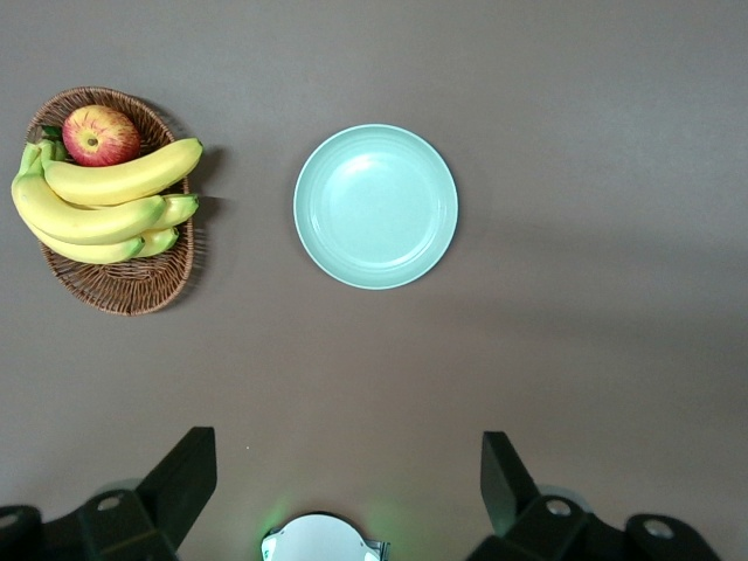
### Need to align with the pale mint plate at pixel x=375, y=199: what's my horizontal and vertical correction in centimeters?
To line the gripper up with the pale mint plate at pixel x=375, y=199, it should move 0.7 centimeters to the right and 13.4 centimeters up.

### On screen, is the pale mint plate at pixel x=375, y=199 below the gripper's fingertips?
No.

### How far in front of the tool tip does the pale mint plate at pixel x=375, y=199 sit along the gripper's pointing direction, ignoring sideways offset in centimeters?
To be level with the pale mint plate at pixel x=375, y=199, the gripper must still advance 41.3 centimeters.

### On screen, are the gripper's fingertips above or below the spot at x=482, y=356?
In the photo, the gripper's fingertips are below the spot at x=482, y=356.

